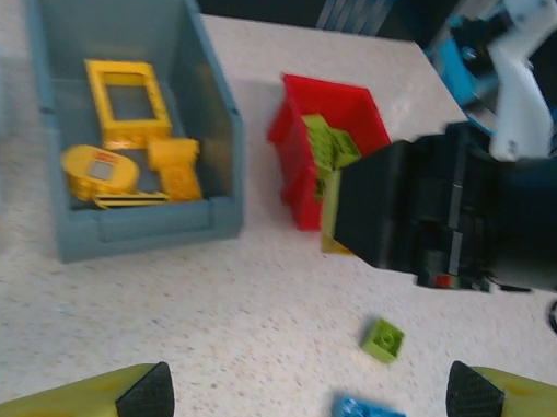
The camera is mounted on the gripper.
<question>For someone behind the camera facing the same way, is the small lime green brick near (384, 340) on their left-hand side?</question>
<answer>No.</answer>
<question>To retreat from the small lime green brick near (384, 340), should a gripper at the image's centre head left or right in the picture?</question>
<answer>Left.</answer>
